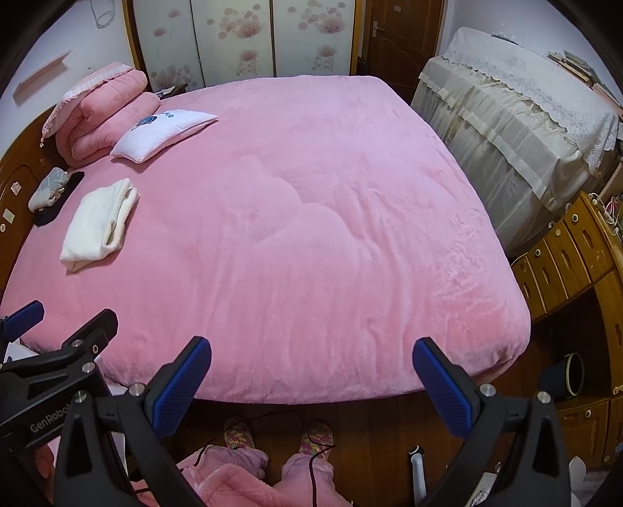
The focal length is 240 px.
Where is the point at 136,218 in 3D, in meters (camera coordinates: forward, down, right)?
(0.568, -0.152, -0.530)

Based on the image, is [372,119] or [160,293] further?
[372,119]

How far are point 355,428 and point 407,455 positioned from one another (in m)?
0.273

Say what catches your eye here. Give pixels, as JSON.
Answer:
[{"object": "covered cabinet", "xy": [518, 129]}]

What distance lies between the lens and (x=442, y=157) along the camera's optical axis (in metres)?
0.683

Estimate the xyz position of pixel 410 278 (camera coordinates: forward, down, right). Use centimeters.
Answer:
(46.4, 1.9, 20.3)

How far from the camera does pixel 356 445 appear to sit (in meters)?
0.733

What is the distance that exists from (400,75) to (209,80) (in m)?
2.158

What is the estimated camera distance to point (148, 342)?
1.314 ft

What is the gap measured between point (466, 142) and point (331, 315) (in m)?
1.384

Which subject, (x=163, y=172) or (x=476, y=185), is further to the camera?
(x=476, y=185)

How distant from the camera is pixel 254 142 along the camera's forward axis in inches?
28.90

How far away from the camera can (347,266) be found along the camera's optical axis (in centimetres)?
48.1

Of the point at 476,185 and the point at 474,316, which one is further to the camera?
the point at 476,185

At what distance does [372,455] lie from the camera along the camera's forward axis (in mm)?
707

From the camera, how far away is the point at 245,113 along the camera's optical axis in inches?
34.83

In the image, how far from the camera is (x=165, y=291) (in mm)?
454

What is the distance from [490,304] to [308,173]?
1.879 ft
